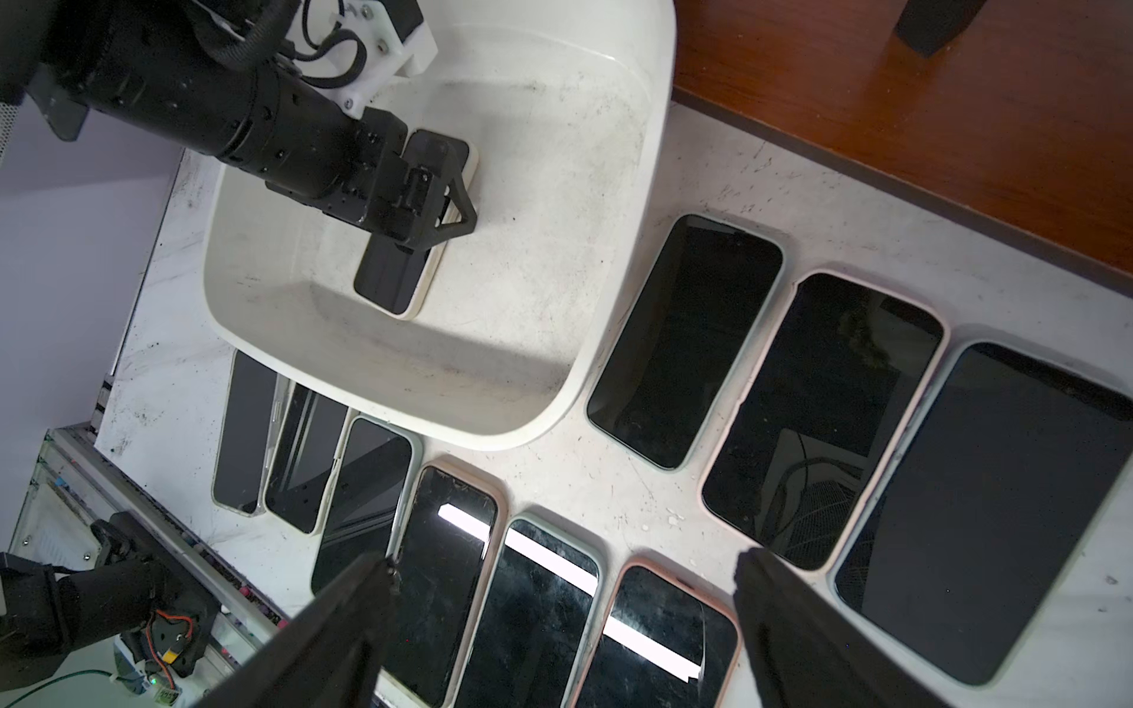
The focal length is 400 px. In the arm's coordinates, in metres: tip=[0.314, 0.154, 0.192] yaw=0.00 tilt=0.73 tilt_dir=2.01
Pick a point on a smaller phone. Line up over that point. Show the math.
Smaller phone: pixel (667, 652)
Spot straight below the gripper: (659, 480)
Gap right in the picture ~ 0.002 m
Gap up in the picture ~ -0.092 m
Picture right, in the arm's axes = (cos(yaw), sin(yaw)) = (cos(0.00), sin(0.00)) = (1.000, 0.000)
Picture up, in the arm's axes = (-sin(yaw), cos(yaw)) = (0.000, 1.000)
Move = gap right * picture right + gap up * picture up = 0.002 * (1.000, 0.000) + (-0.092) * (0.000, 1.000) = (0.002, -0.092) m
Goal = tip + move = (0.314, 0.154) + (0.002, -0.092) = (0.316, 0.062) m
Length of the move = sqrt(0.002**2 + (-0.092)**2) = 0.092 m
Already lined up (within 0.02 m)? 0.092 >= 0.02, so no
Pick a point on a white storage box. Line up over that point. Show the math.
White storage box: pixel (549, 77)
Spot straight below the gripper: (659, 480)
Gap right in the picture ~ -0.071 m
Gap up in the picture ~ 0.285 m
Picture right, in the arm's axes = (cos(yaw), sin(yaw)) = (cos(0.00), sin(0.00)) = (1.000, 0.000)
Picture up, in the arm's axes = (-sin(yaw), cos(yaw)) = (0.000, 1.000)
Move = gap right * picture right + gap up * picture up = -0.071 * (1.000, 0.000) + 0.285 * (0.000, 1.000) = (-0.071, 0.285) m
Goal = tip + move = (0.314, 0.154) + (-0.071, 0.285) = (0.243, 0.439) m
Length of the move = sqrt((-0.071)**2 + 0.285**2) = 0.294 m
Already lined up (within 0.02 m)? 0.294 >= 0.02, so no
